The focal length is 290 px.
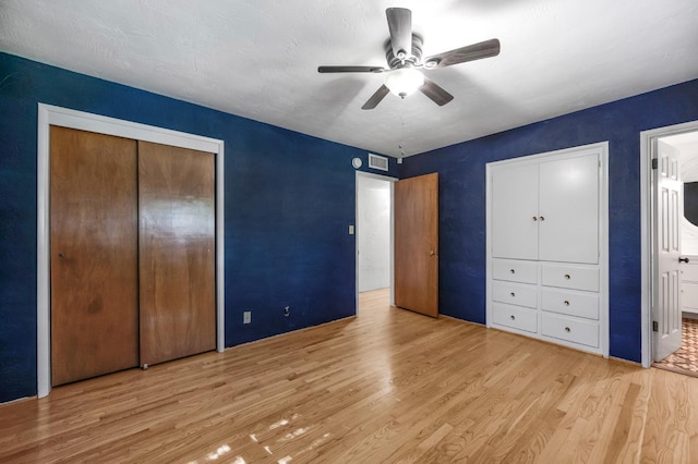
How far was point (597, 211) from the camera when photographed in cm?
283

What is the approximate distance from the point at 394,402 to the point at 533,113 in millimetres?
3079

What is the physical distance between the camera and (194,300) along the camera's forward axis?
2797mm

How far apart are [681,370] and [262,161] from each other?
4.36 metres

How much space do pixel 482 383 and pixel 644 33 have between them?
2.61m

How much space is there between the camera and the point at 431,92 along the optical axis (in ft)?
6.81

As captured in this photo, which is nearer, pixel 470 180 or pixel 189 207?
pixel 189 207

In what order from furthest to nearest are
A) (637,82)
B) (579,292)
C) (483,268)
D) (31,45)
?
(483,268), (579,292), (637,82), (31,45)

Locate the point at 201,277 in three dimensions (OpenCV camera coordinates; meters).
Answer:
(-1.46, 0.45, 2.83)

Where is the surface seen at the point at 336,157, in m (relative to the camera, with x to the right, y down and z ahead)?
(-0.17, -1.02, 3.92)

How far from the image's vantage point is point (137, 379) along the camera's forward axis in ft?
7.74

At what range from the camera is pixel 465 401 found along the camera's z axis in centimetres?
205

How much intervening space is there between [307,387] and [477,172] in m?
3.22

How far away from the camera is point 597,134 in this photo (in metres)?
2.82

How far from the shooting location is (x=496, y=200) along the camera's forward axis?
359 centimetres

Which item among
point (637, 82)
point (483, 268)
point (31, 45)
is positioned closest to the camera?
point (31, 45)

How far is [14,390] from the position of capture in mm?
2025

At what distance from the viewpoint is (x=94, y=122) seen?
2.30 m

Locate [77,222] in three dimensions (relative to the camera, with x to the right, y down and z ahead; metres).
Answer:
(-2.14, -0.07, 2.27)

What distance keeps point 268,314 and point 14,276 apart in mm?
2002

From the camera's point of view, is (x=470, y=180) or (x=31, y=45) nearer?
(x=31, y=45)

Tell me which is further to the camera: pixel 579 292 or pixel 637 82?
pixel 579 292

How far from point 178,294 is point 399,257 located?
308cm
